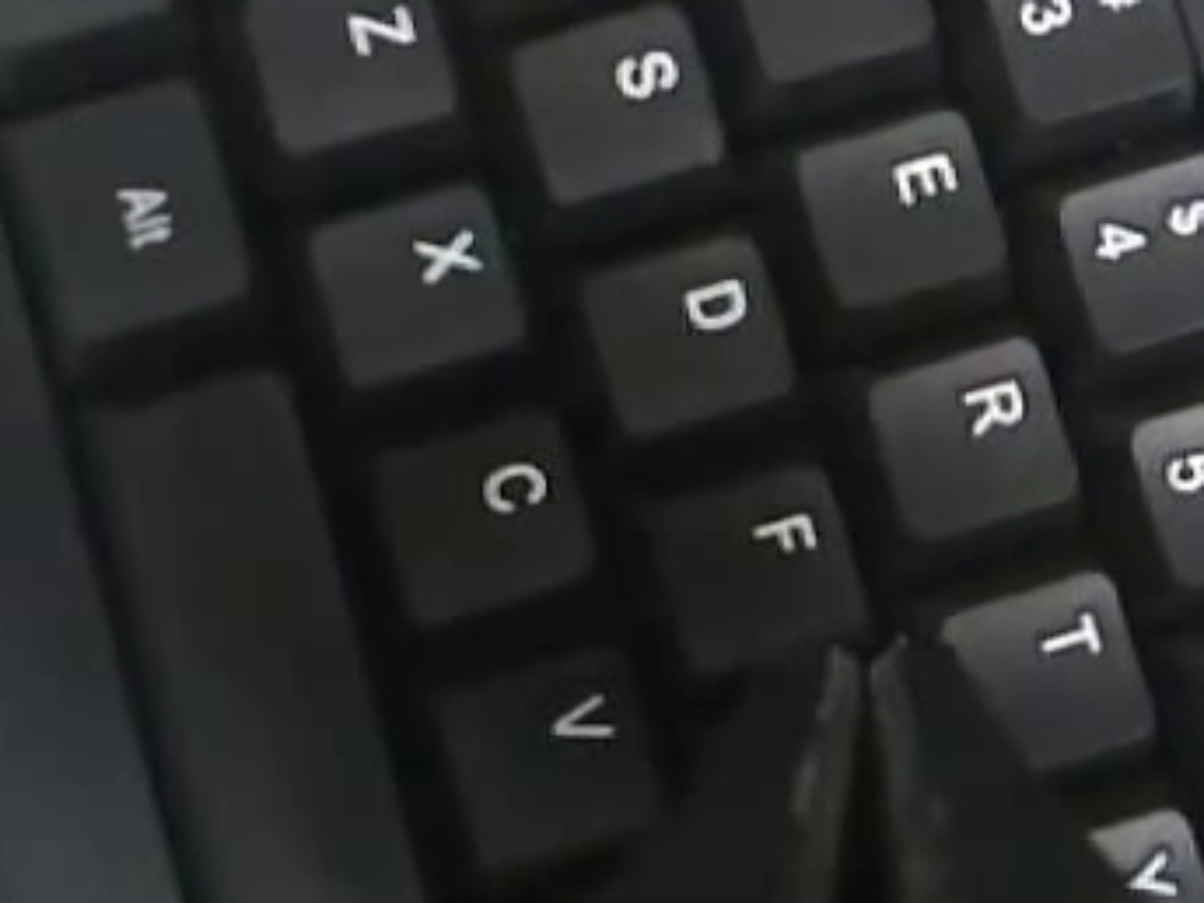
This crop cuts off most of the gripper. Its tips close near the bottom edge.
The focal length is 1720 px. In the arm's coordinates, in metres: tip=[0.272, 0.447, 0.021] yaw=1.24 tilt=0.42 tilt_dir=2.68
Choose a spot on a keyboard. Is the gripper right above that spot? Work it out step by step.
Keyboard: pixel (351, 64)
Where the gripper would land: (849, 827)
Error right in the image ≈ -0.040 m
Error up in the image ≈ 0.058 m
Image right, in the arm's axes = (cos(yaw), sin(yaw)) = (cos(1.24), sin(1.24)) = (0.325, 0.946)
Image up, in the arm's axes = (-sin(yaw), cos(yaw)) = (-0.946, 0.325)
Move = error right × image right + error up × image up = -0.040 × (0.325, 0.946) + 0.058 × (-0.946, 0.325) = (-0.068, -0.019) m
Target = tip + move = (0.272, 0.447) + (-0.068, -0.019) = (0.204, 0.428) m
Distance to move = √((-0.068)² + (-0.019)²) = 0.071 m
Lined up (within 0.02 m)? 0.071 ≥ 0.02, so no
